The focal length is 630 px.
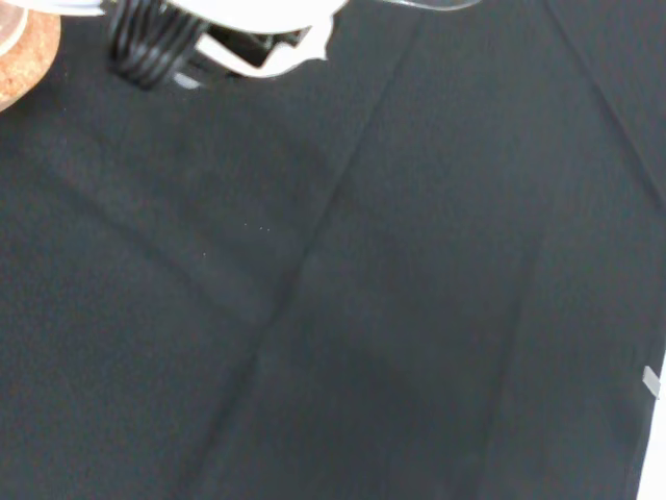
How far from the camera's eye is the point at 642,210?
0.702 meters

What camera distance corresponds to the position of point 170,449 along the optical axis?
0.312 m

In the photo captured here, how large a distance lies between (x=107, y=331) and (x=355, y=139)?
198 millimetres

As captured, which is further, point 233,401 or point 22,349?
point 233,401

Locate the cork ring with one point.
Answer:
(24, 52)

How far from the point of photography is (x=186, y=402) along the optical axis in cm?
31.9

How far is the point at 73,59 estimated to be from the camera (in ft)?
0.957

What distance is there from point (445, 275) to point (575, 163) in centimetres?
22.8

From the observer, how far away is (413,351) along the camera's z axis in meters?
0.436

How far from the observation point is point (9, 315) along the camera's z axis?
0.877ft

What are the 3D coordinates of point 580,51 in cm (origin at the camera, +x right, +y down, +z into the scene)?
(23.8, -19.5, 62.6)

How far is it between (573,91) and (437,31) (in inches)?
8.03

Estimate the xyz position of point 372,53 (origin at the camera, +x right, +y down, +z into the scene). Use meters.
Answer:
(0.024, -0.132, 0.426)

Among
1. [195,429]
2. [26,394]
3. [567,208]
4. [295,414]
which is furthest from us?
[567,208]

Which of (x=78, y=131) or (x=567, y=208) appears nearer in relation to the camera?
(x=78, y=131)

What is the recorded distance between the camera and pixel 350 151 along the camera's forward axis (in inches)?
16.00

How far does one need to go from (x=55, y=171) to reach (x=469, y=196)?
0.307m

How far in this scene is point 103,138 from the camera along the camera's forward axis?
0.299 metres
